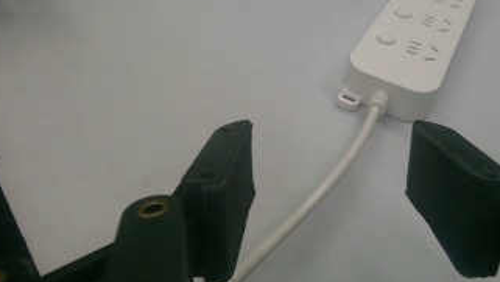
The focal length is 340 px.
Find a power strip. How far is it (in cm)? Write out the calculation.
Pixel: (401, 56)
Endpoints: (373, 24), (451, 56)
Apparent size = √((451 − 373)² + (56 − 24)²) = 84 px
Physical size ≈ 6.4 cm
Distance from the camera = focal length × physical size / apparent size = 340 × 6.4 / 84 = 25.9 cm
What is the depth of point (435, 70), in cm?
23.5
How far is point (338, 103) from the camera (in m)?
0.25
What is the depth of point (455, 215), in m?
0.08
